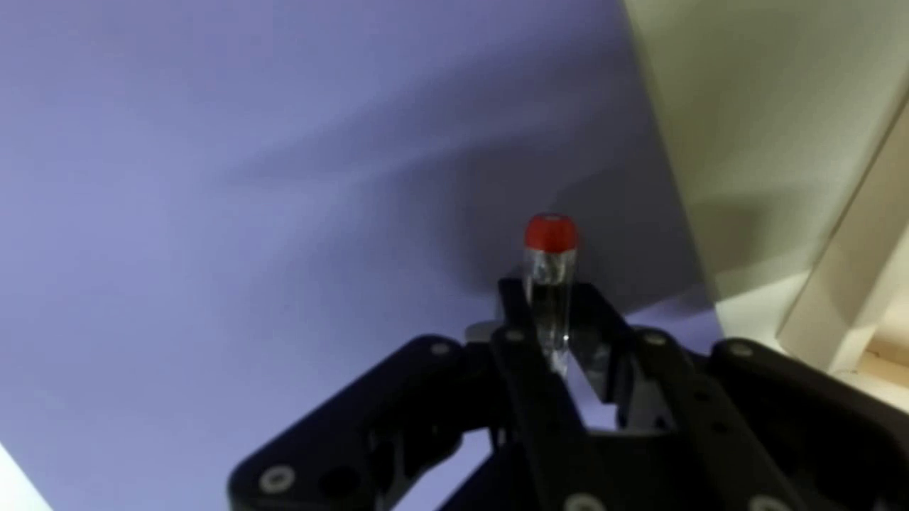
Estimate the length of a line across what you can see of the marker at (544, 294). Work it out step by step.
True size ≈ 1.3 cm
Opposite edges: (525, 294), (570, 296)
Size in pixels = sqrt((570 - 525)^2 + (296 - 294)^2) = 45 px
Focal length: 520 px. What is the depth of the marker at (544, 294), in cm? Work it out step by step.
Depth = focal length * true size / size in pixels = 520 * 1.3 / 45 = 15.0 cm
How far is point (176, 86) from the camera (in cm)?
15.9
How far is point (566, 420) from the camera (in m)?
0.091
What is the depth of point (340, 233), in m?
0.171
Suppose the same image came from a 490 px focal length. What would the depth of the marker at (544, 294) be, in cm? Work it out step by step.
Depth = focal length * true size / size in pixels = 490 * 1.3 / 45 = 14.2 cm
